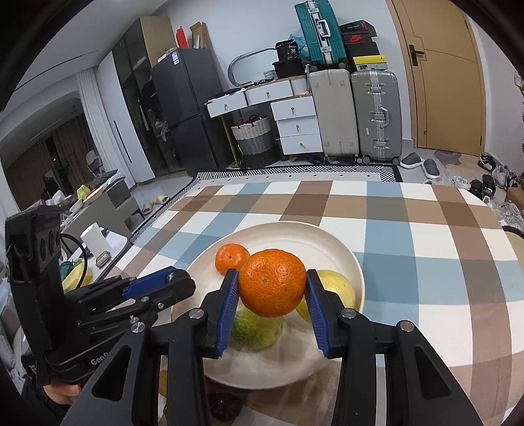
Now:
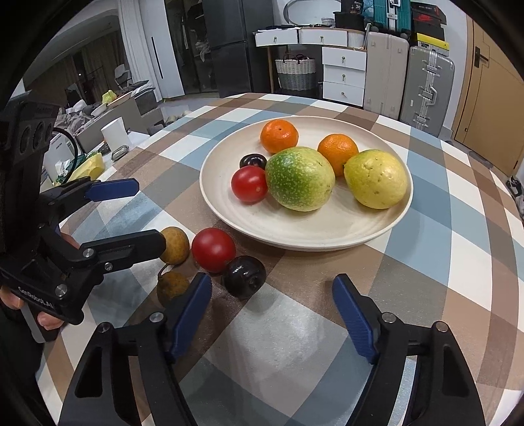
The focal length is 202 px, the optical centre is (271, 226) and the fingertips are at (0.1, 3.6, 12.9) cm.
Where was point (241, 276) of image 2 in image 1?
[220, 410]
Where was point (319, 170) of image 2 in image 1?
[262, 323]
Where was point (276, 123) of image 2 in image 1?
[225, 250]
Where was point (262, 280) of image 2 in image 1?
[239, 408]
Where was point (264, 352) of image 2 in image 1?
out of view
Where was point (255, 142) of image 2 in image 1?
[214, 267]
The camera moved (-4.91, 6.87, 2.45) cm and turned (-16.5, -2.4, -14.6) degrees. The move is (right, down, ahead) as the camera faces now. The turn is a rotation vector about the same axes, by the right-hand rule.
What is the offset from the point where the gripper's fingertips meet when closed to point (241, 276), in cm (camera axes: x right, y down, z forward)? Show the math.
Match in image 1: (220, 410)
Lens distortion: too large to triangulate
Depth ~ 12.3 cm
Right of the camera = (x - centre x) * depth / focal length = (241 - 271) * 12.3 / 202 = -1.8 cm
Down from the camera = (y - centre y) * depth / focal length = (276 - 226) * 12.3 / 202 = 3.0 cm
Offset = (right, down, depth) - fingertips = (-1.8, 3.0, 12.3) - (0.1, 3.6, 12.9) = (-1.9, -0.6, -0.6) cm
Between the fingers? maybe
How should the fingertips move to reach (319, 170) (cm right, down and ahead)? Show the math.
Match in image 1: (262, 323)
Lens distortion: too large to triangulate
Depth ~ 14.1 cm
Right of the camera ~ 3.5 cm
Down from the camera ~ -4.1 cm
Offset = (right, down, depth) - fingertips = (3.5, -4.1, 14.1) - (0.1, 3.6, 12.9) = (3.4, -7.7, 1.2) cm
Between the fingers? no
